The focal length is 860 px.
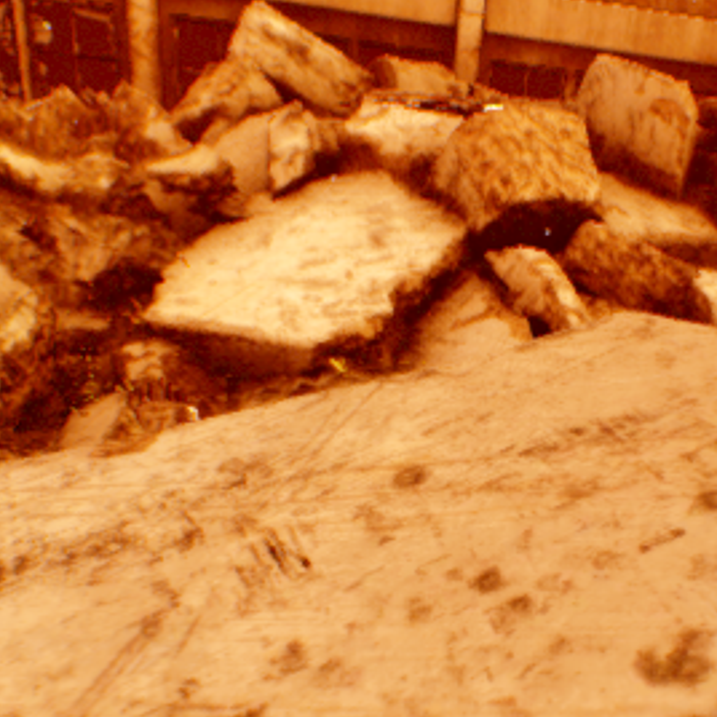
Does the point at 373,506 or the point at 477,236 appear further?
the point at 477,236

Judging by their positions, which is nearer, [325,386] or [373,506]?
[373,506]

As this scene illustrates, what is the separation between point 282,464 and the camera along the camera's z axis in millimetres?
2392

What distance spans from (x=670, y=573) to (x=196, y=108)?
40.7ft

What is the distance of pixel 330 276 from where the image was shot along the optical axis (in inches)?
347

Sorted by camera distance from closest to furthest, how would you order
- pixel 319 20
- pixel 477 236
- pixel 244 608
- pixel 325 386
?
pixel 244 608, pixel 325 386, pixel 477 236, pixel 319 20

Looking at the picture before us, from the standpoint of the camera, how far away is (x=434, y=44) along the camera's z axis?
1510 centimetres

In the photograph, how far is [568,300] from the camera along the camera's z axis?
8.05m

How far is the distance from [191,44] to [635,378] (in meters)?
21.9

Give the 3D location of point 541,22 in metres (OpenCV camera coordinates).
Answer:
(3.14, -5.41, 14.80)

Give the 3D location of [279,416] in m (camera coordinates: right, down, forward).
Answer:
(-0.22, 0.19, 2.70)

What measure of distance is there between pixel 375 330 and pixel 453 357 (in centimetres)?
74

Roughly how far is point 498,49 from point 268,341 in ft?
30.4

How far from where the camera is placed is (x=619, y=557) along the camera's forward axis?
158 cm

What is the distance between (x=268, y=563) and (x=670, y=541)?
0.89 m

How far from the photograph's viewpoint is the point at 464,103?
38.8ft

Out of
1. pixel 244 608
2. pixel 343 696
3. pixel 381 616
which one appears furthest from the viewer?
pixel 244 608

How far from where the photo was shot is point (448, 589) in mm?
1649

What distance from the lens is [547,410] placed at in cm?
225

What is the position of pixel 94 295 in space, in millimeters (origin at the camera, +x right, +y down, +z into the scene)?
(-2464, -517, 9240)

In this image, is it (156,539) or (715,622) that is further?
(156,539)

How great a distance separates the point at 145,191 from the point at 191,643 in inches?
339

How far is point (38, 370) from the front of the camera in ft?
24.9
